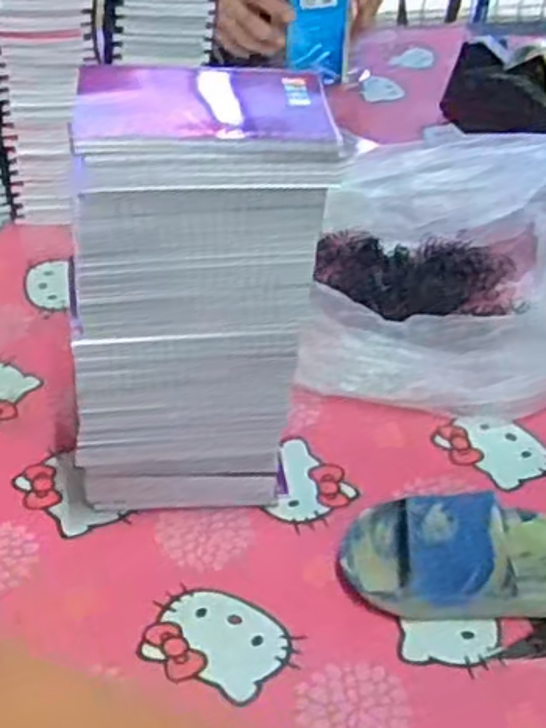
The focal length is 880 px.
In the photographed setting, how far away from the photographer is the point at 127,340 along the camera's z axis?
503mm

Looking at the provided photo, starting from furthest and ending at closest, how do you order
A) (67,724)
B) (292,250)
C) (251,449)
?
(251,449) → (292,250) → (67,724)

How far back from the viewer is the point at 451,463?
677 millimetres

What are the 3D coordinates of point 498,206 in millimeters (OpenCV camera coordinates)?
(202, -141, 812)

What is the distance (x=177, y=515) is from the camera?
615 mm

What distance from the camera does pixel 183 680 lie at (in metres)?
0.517

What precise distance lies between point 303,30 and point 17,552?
797mm

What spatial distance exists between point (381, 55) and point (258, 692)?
1.112m

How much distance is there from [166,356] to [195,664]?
18.9cm

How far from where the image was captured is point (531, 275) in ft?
2.758

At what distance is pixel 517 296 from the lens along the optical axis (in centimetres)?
83.4

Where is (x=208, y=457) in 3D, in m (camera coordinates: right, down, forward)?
(-0.043, 0.062, 0.575)

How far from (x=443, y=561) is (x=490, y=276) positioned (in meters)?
0.382

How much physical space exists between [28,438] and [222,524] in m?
0.167

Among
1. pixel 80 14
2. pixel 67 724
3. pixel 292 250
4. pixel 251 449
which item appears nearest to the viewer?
pixel 67 724

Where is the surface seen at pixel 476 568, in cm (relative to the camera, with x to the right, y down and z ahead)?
(12.6, 12.8, 54.9)

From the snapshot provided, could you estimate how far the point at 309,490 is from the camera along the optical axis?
0.640 m

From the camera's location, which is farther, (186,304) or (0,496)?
(0,496)

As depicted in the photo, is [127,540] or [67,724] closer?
[67,724]

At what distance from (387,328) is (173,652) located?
1.022 feet

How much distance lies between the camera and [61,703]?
0.290m

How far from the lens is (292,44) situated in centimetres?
112.4

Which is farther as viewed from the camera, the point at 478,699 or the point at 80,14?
the point at 80,14
